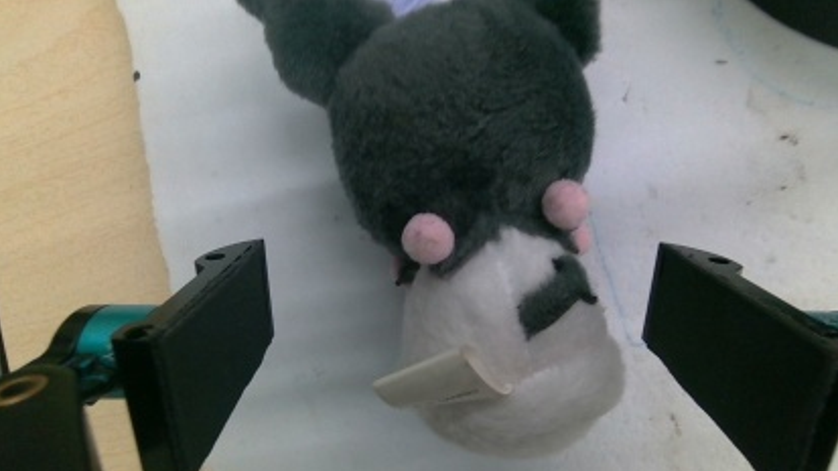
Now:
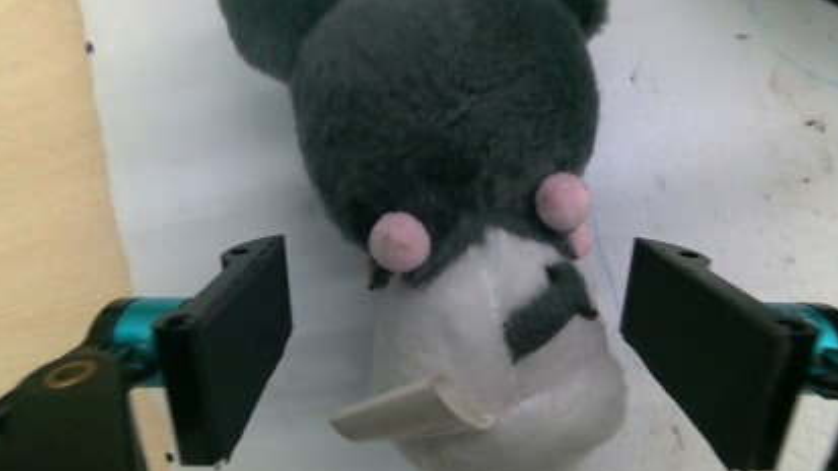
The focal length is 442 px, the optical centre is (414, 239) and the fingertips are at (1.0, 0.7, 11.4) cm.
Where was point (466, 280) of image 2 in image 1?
[485, 270]
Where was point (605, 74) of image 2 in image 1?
[600, 95]
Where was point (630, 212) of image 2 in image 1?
[625, 217]
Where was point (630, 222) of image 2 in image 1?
[625, 227]
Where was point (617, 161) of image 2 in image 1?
[613, 173]
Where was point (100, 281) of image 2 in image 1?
[136, 287]
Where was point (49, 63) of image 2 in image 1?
[95, 90]
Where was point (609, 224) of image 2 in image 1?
[607, 229]
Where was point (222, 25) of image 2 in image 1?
[267, 56]
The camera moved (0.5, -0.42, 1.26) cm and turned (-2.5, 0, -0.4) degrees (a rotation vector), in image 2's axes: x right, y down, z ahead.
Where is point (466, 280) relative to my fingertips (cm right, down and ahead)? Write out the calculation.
Match in image 1: (485, 270)
Lens distortion: small
Corrected for the turn = (485, 270) rotated by (2.5, 0, 0.4) degrees = (485, 251)
Shift in y = 251 - 280 = -29 px
Pixels from centre = 251 - 239 = 12 px
Depth = (focal length * move down - pixels from centre * move ahead) / shift = (442 * (-0.42) - 12 * 1.26) / (-29) = (-185.64 - 15.12) / (-29) = -200.76 / (-29) = 6.9 cm
Right of the camera = (x - centre x) * depth / focal length = (466 - 414) * 6.9 / 442 = 0.8 cm
Down from the camera = (y - centre y) * depth / focal length = (280 - 239) * 6.9 / 442 = 0.6 cm
Offset = (right, down, depth) - fingertips = (0.8, 0.6, 6.9) - (1.0, 0.7, 11.4) = (-0.2, -0.1, -4.5) cm
Would closing now pinch that exact spot? maybe
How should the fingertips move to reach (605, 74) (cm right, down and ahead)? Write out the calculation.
Match in image 1: (600, 95)
Lens distortion: small
Corrected for the turn = (600, 95) rotated by (2.5, 0, 0.4) degrees = (604, 75)
Shift in x = 604 - 605 = -1 px, too small to triangulate
Estimated depth: about 11.9 cm
Right of the camera = (x - centre x) * depth / focal length = (605 - 414) * 11.9 / 442 = 5.1 cm
Down from the camera = (y - centre y) * depth / focal length = (74 - 239) * 11.9 / 442 = -4.4 cm
Offset = (right, down, depth) - fingertips = (5.1, -4.4, 11.9) - (1.0, 0.7, 11.4) = (4.1, -5.1, 0.5) cm
Would closing now pinch that exact spot? no
